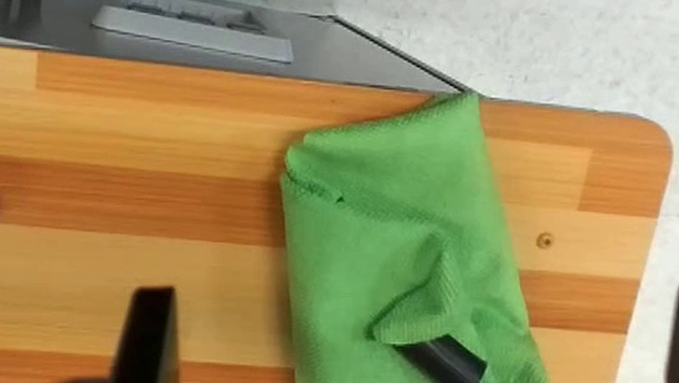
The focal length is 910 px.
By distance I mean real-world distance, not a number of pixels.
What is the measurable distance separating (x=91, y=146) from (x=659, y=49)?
2.585 feet

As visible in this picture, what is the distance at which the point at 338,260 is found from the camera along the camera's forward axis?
0.404 meters

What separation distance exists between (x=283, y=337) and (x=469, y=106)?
0.459 ft

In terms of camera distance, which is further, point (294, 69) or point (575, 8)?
point (575, 8)

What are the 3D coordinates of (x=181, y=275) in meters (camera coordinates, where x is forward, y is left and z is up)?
(0.418, 0.074, -0.039)

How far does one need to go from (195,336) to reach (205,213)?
0.061 m

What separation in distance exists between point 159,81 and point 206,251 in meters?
0.082

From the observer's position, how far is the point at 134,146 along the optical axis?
398 millimetres

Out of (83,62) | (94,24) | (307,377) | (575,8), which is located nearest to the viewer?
(83,62)

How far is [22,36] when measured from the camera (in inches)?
15.89

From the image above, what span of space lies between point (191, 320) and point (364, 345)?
0.082 meters

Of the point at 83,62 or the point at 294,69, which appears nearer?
the point at 83,62

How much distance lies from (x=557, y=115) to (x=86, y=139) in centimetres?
21.2

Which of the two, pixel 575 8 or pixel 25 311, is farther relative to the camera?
pixel 575 8

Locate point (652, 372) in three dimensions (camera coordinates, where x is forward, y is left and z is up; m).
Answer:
(1.138, -0.382, -0.222)

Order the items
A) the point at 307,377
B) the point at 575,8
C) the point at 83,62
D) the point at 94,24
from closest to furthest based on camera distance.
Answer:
the point at 83,62
the point at 307,377
the point at 94,24
the point at 575,8

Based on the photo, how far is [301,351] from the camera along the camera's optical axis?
1.380 ft

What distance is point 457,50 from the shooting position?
0.991 metres

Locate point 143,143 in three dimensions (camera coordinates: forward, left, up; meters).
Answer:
(0.398, 0.087, 0.021)

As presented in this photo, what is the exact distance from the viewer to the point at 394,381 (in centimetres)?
42.3

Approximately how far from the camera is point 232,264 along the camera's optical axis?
1.382 ft

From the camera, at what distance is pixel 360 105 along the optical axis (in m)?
0.410

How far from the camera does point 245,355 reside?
43.4 centimetres
